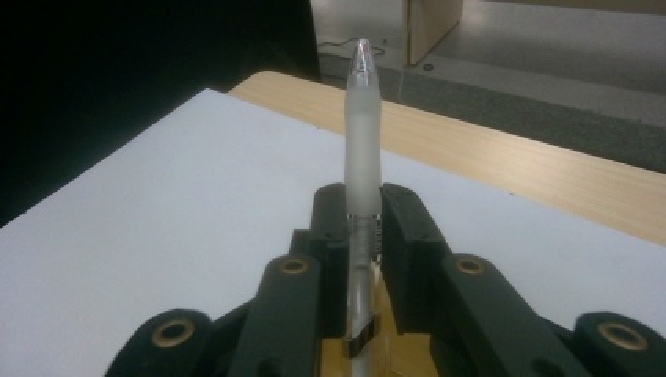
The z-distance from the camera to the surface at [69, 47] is 69.7 cm.
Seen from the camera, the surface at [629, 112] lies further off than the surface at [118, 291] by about 100.7 cm.
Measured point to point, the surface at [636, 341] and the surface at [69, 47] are 92.6 cm apart.
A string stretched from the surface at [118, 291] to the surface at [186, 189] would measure 10.9 cm.
